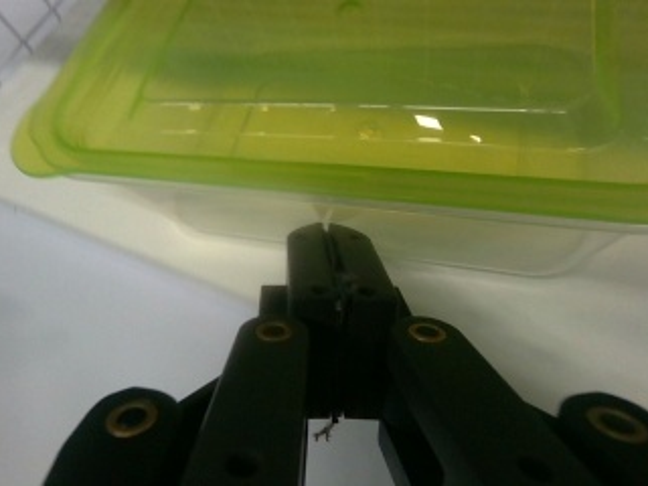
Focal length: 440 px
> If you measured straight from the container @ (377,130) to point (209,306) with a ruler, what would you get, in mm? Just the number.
88
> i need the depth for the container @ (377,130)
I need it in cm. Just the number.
16.6
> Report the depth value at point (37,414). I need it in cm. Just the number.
13.5
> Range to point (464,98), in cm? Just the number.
16.2
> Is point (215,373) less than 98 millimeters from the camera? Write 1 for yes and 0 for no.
0
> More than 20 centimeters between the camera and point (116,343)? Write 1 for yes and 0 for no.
0
